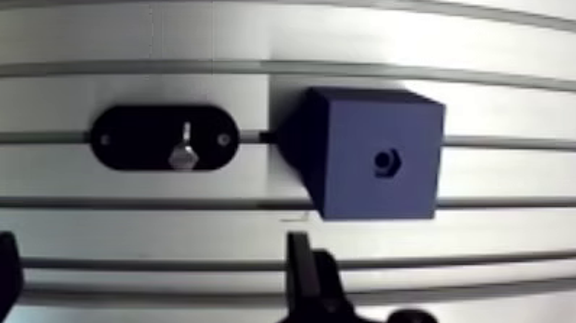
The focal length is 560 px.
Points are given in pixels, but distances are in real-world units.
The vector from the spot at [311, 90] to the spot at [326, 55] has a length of 2.8 cm.
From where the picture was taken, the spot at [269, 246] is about 41.6 cm away.
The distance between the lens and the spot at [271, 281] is 42.5 cm.
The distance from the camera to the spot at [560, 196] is 44.6 cm.
